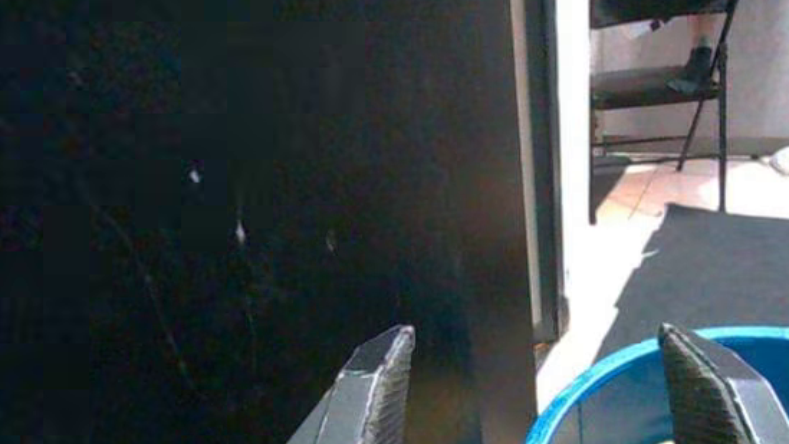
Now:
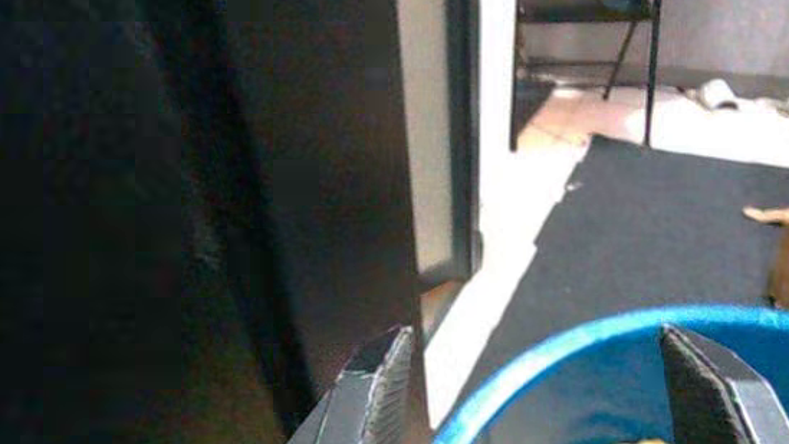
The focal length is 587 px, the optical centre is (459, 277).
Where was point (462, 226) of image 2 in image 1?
[549, 292]
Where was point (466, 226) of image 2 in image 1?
[553, 291]
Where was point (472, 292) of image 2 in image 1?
[560, 351]
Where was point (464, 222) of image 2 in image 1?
[551, 288]
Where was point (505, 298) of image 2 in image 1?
[590, 357]
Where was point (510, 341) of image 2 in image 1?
hidden
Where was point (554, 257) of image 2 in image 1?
[635, 319]
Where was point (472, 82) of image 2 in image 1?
[552, 165]
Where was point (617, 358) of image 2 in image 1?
hidden
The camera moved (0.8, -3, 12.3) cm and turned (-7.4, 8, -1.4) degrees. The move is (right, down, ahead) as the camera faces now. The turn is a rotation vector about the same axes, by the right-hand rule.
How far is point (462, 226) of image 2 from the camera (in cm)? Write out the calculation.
Same point in image 1: (549, 292)
Lens distortion: small
Corrected for the turn = (549, 292) rotated by (7.4, -8, 1.4) degrees = (467, 217)
Parallax in y = 217 − 226 = -9 px, too small to triangulate
Depth by eye ≈ 110.6 cm
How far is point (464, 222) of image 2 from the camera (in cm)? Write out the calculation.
Same point in image 1: (551, 288)
Lens distortion: small
Corrected for the turn = (551, 288) rotated by (7.4, -8, 1.4) degrees = (469, 213)
Parallax in y = 213 − 222 = -9 px, too small to triangulate
Depth by eye ≈ 110.2 cm
